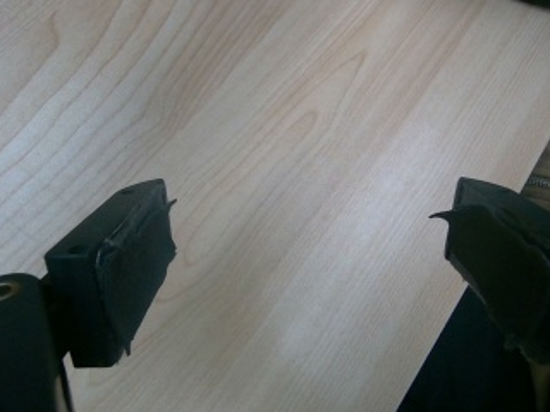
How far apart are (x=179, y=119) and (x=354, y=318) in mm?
136

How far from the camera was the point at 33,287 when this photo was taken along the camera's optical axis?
7.1cm

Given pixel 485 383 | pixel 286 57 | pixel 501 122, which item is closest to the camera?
pixel 286 57

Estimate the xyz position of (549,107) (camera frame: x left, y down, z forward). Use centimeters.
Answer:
(-17.5, -6.3, 23.2)

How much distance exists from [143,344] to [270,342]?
0.059 m

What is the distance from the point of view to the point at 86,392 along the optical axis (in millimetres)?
166

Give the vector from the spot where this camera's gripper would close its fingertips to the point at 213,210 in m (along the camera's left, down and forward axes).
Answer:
(0.037, 0.007, 0.079)

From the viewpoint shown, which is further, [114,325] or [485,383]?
[485,383]

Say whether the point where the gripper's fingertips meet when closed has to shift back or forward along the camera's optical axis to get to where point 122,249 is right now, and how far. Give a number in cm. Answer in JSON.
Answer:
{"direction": "back", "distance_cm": 3.1}

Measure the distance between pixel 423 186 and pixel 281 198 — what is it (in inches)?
3.26

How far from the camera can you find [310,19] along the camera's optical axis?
210mm

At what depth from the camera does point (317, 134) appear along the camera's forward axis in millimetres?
201

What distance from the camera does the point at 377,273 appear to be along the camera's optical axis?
19.7cm

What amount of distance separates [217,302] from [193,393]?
42 mm

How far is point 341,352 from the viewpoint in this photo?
7.40 inches

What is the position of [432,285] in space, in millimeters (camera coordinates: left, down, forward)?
(-86, 44, 202)

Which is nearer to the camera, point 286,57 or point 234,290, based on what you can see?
point 234,290

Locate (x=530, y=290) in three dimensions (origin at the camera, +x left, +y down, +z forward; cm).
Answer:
(-5.0, 1.7, 7.1)

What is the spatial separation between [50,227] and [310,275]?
12.5 cm

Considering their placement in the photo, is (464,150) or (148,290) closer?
(148,290)

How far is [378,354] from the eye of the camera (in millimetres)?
192

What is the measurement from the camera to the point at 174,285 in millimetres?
178

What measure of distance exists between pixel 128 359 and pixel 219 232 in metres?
0.071

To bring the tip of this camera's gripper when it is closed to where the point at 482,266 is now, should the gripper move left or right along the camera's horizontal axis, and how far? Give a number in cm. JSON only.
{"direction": "right", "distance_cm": 4.1}

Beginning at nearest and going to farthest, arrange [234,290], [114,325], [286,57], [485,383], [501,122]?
[114,325] → [234,290] → [286,57] → [501,122] → [485,383]

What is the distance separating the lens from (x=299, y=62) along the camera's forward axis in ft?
0.673

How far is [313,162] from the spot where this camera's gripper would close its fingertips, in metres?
0.094
